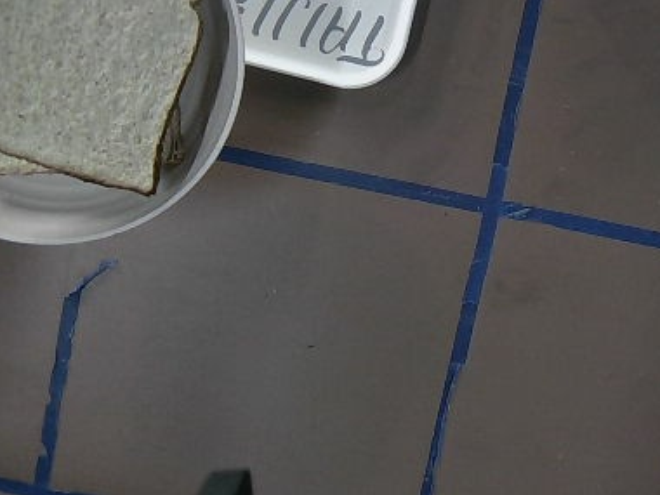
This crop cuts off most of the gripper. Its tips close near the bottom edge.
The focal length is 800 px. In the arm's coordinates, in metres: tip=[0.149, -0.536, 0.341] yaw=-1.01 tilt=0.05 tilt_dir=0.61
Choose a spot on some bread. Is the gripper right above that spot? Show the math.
Bread: at (77, 32)
Where the gripper would land: (457, 263)
Error right in the image: about -0.178 m
Error up in the image: about 0.128 m
Image right, in the arm's axes = (cos(yaw), sin(yaw)) = (cos(-1.01), sin(-1.01)) = (0.532, -0.847)
Image up, in the arm's axes = (-sin(yaw), cos(yaw)) = (0.847, 0.532)
Move = error right * image right + error up * image up = -0.178 * (0.532, -0.847) + 0.128 * (0.847, 0.532) = (0.014, 0.219) m
New position = tip + move = (0.149, -0.536) + (0.014, 0.219) = (0.163, -0.317) m
Length of the move = sqrt(0.014^2 + 0.219^2) = 0.219 m
Lined up (within 0.02 m)? 0.219 >= 0.02, so no
